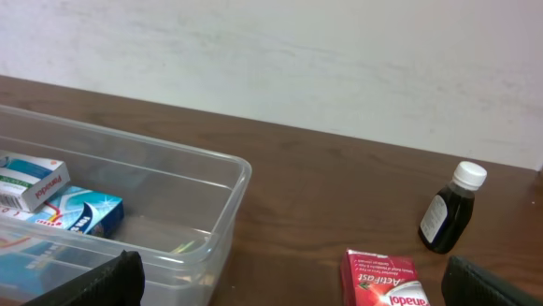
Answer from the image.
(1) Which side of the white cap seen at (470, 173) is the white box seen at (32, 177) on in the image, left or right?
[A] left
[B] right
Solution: [A] left
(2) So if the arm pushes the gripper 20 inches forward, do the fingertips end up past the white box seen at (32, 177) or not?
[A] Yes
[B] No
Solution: [A] Yes
